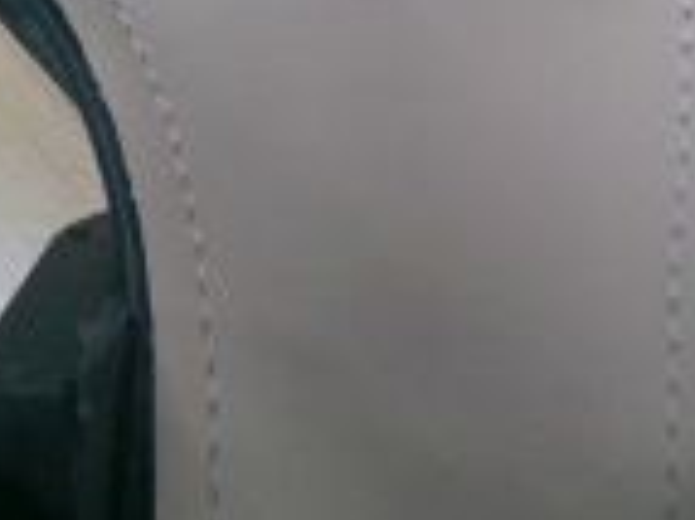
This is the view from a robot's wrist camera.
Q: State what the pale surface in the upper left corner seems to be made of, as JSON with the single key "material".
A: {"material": "wood"}
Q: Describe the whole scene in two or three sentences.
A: A smooth, greyish-beige surface fills most of this blurry close-up, with a line of dashed stitching running down its left side and another near the right edge. A dark curved edge borders it on the left, next to a dark angular shape. A bit of pale, wood-like surface shows in the upper left.
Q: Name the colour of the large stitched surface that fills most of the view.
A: Greyish beige
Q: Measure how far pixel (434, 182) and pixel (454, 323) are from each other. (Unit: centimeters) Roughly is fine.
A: Roughly 1 centimetre
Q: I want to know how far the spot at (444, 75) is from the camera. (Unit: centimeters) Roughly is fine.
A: Roughly 9 centimetres
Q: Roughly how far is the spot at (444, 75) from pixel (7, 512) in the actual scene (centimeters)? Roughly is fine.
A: Roughly 5 centimetres
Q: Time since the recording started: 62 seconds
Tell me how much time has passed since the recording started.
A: 62 seconds
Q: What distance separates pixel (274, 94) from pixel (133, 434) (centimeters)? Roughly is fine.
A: Roughly 3 centimetres
